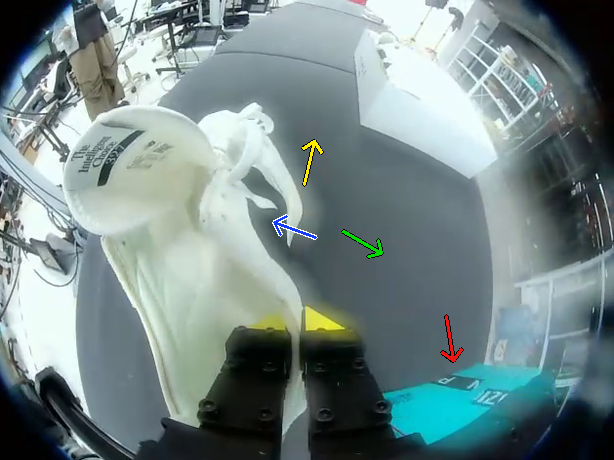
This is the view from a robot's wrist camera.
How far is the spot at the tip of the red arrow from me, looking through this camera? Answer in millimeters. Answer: 220
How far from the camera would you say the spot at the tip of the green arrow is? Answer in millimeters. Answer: 244
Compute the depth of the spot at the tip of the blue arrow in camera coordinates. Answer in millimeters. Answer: 227
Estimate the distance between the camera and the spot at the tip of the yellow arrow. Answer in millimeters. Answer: 275
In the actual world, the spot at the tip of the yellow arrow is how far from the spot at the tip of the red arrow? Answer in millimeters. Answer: 411
